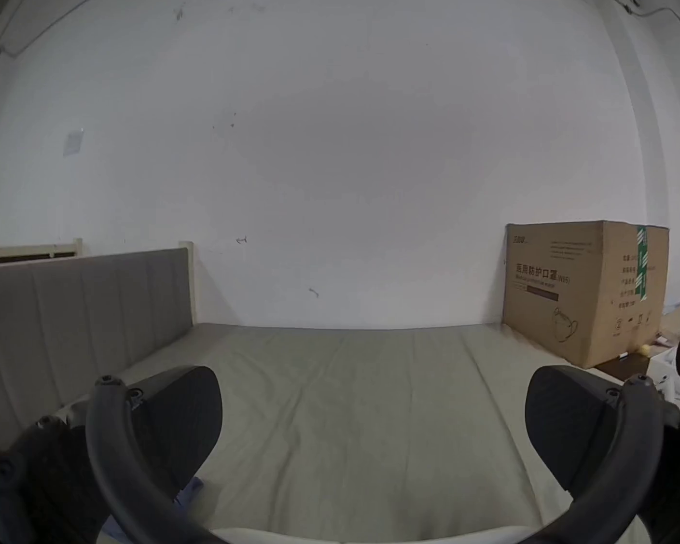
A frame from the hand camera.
Input: Determine the distance from the spot at pixel x=525, y=227 to the spot at pixel x=260, y=9. In cm, please.
Output: about 180.4 centimetres
Input: Give me the depth of the spot at pixel x=472, y=23. In cm, please.
Output: about 97.5 centimetres
Input: Let me know the depth of the spot at pixel x=144, y=237. In cm, please.
Output: about 119.4 centimetres
Input: Could you estimate how far the spot at pixel x=198, y=302 is from the camera in cm?
Output: about 123.1 centimetres
Input: For the log: distance between the spot at pixel x=380, y=327 and the spot at pixel x=472, y=23 in cm?
Output: about 174.7 centimetres
